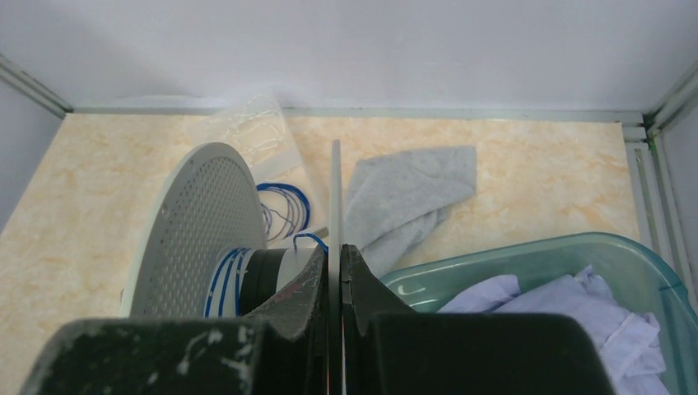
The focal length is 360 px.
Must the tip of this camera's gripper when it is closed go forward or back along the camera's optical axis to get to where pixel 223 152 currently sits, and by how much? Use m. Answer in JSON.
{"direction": "forward", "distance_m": 0.029}

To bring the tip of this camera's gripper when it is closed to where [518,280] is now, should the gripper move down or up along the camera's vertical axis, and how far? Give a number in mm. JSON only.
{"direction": "down", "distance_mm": 82}

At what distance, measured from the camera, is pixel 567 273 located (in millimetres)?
467

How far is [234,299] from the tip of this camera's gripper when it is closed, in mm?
62

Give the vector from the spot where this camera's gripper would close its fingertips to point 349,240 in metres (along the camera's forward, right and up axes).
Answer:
(0.386, 0.004, -0.040)

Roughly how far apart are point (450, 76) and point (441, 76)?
1.4cm

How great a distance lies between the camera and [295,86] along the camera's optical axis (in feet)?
2.161

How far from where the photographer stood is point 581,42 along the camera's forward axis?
0.482 meters

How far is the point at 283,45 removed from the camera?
22.51 inches

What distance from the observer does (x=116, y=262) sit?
62.0 cm

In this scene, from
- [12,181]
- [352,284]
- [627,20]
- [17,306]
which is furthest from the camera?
[12,181]

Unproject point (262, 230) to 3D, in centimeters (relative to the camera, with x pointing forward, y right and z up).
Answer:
(23.6, -5.8, -2.0)

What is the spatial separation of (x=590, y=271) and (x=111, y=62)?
87.4 centimetres

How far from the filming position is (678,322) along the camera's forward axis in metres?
0.379

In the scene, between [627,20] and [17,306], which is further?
[17,306]

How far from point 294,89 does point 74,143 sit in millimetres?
507

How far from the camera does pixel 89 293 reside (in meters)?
0.605

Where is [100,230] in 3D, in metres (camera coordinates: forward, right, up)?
(0.654, -0.462, -0.057)

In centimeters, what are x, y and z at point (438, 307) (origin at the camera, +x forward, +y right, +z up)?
(49.4, 12.4, -14.9)

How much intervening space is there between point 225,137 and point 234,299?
0.550 meters

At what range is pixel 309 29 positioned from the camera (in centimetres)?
53.2

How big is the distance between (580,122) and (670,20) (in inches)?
6.49

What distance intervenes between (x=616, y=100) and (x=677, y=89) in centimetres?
7.2

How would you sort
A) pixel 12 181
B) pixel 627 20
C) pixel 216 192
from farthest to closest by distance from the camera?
pixel 12 181 → pixel 627 20 → pixel 216 192

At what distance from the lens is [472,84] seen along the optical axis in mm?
583

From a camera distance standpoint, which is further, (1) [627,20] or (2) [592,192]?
(2) [592,192]
